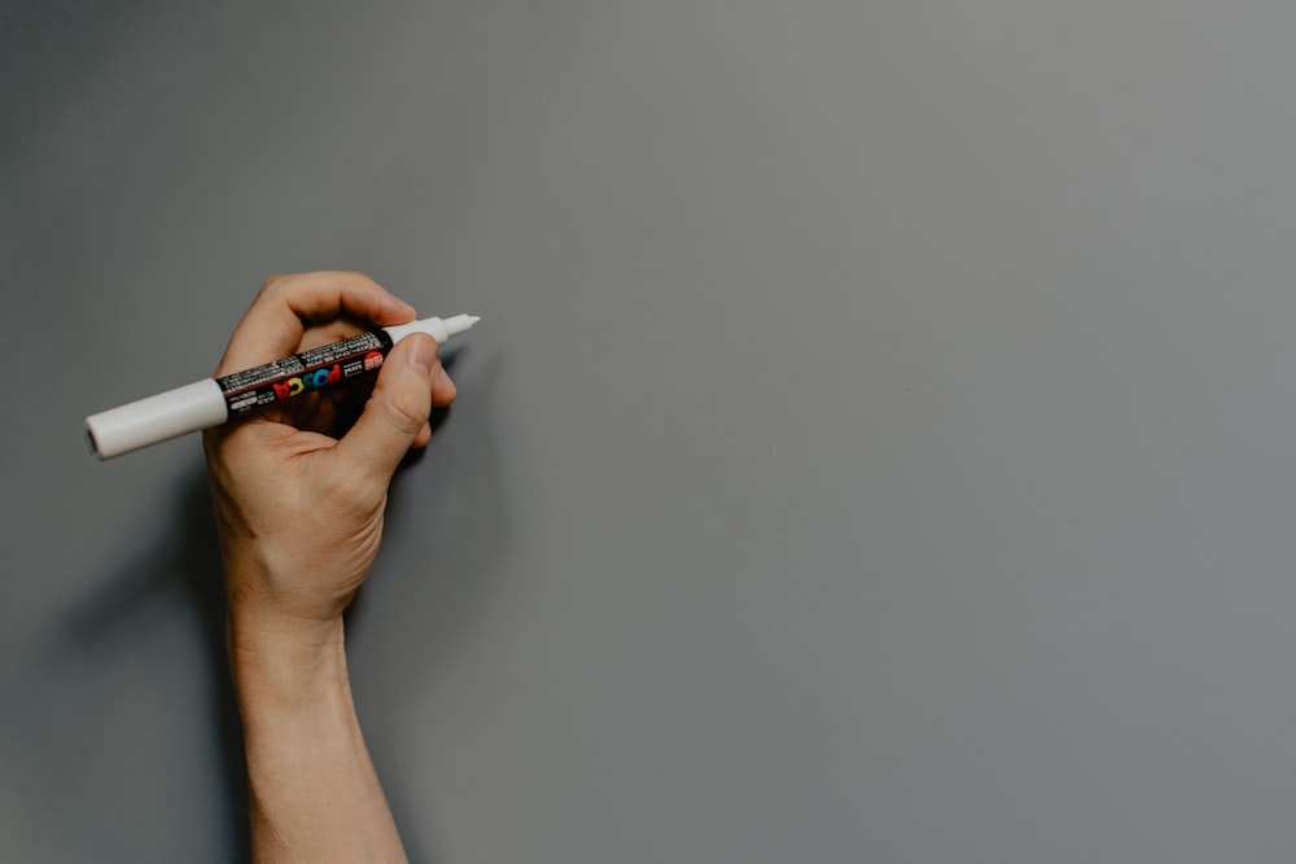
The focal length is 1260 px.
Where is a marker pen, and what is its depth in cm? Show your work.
Pixel: (253, 389)
Edge pixels: (90, 439), (478, 319)
Apparent size = √((478 − 90)² + (439 − 319)²) = 406 px
Real size ≈ 14.3 cm
Depth = focal length × real size / apparent size = 1260 × 14.3 / 406 = 44.4 cm
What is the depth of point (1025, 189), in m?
0.42
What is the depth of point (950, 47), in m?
0.43
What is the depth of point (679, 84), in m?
0.46
